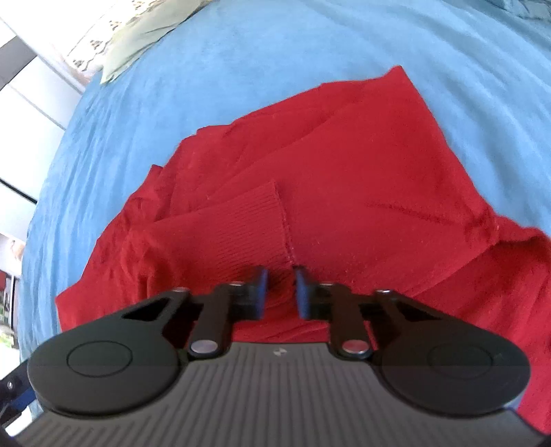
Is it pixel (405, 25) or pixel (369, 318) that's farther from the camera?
pixel (405, 25)
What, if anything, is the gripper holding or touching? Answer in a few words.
A piece of red cloth
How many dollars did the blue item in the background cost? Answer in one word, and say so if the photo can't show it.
Unknown
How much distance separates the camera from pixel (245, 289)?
about 3.9 inches
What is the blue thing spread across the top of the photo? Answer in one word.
Fabric
